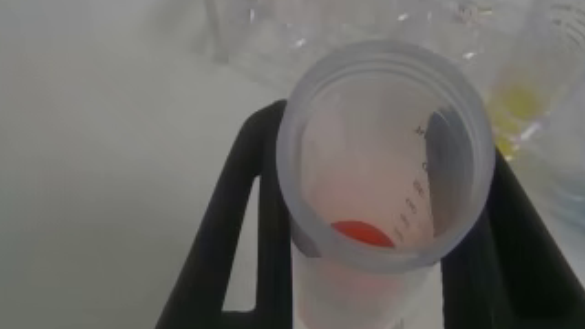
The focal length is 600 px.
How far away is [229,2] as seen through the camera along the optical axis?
0.314 m

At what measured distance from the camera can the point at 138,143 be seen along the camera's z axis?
0.290 m

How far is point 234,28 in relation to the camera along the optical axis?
1.015 ft

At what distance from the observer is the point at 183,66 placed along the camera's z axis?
0.303 meters

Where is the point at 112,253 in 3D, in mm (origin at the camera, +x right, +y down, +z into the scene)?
(-82, 40, 274)

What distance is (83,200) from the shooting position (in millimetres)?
282

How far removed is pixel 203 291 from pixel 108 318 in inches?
7.97

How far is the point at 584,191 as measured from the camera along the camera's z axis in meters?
0.264

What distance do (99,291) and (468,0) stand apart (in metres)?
0.234

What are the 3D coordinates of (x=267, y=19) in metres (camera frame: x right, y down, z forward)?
(-0.013, -0.076, 0.310)

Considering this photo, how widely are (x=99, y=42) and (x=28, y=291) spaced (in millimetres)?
127

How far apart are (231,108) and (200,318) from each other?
22.4 cm

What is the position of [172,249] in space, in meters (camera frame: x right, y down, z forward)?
(-0.054, 0.039, 0.274)

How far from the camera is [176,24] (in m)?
0.311

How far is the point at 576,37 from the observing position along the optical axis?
0.626ft

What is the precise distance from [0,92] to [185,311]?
0.263 m

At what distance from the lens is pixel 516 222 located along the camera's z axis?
0.290 ft

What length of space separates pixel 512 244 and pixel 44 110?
26.3 cm
